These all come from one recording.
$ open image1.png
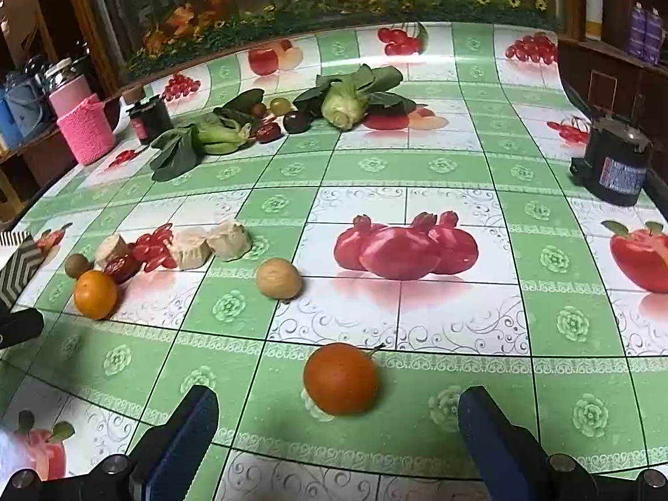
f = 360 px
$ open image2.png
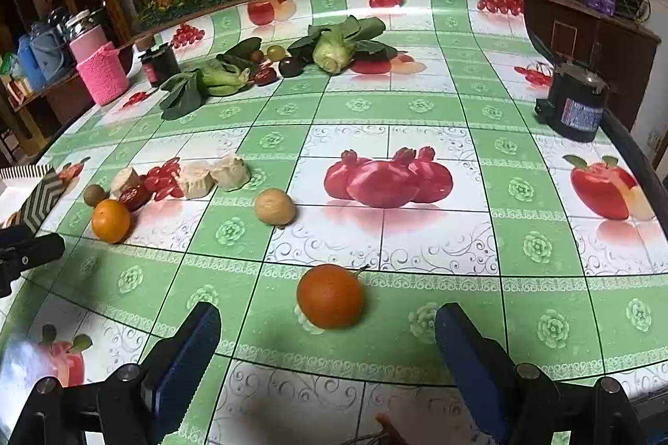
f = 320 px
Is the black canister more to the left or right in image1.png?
Left
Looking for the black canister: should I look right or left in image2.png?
Left
